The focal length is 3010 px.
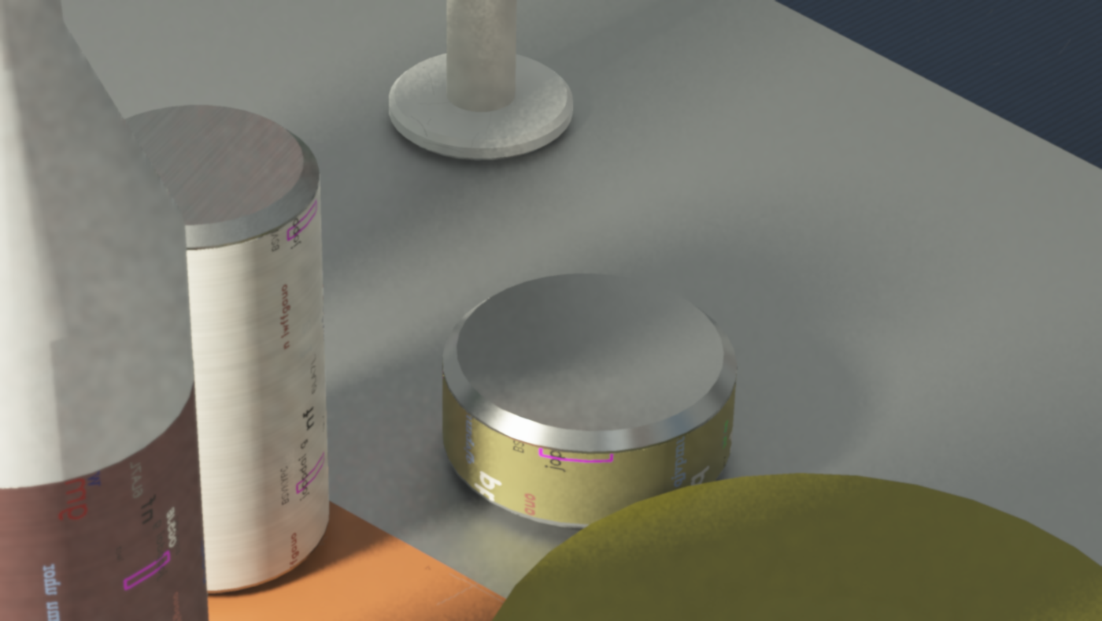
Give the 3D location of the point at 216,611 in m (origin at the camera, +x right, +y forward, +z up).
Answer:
(-0.091, 0.823, -0.082)

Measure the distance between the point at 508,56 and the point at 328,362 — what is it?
0.151 metres

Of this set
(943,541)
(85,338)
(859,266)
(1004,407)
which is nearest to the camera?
(85,338)

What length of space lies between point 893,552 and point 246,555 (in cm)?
17.8

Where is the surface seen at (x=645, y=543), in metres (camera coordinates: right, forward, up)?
(0.026, 0.831, -0.064)

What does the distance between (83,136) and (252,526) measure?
0.742 ft

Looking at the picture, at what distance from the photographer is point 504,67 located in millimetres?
1016

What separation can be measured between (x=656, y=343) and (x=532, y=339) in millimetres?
36

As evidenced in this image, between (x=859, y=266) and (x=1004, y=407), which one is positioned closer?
(x=1004, y=407)

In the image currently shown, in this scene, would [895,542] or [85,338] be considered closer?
[85,338]

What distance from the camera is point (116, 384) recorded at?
624 millimetres

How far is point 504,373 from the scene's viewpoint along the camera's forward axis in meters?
0.857

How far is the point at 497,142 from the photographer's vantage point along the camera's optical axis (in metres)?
1.009

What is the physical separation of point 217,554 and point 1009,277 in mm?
289

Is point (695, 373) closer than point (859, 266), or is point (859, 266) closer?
point (695, 373)

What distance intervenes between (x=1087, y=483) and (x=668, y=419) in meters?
0.130

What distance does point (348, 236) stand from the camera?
3.197 ft

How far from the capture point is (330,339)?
0.928 metres

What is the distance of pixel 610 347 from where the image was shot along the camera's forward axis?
868mm

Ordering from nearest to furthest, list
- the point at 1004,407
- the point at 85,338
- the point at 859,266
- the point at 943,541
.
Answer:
the point at 85,338 < the point at 943,541 < the point at 1004,407 < the point at 859,266

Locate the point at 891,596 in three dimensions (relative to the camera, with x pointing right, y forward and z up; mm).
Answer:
(93, 826, -78)

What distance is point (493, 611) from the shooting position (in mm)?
825

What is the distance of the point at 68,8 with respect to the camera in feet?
3.578
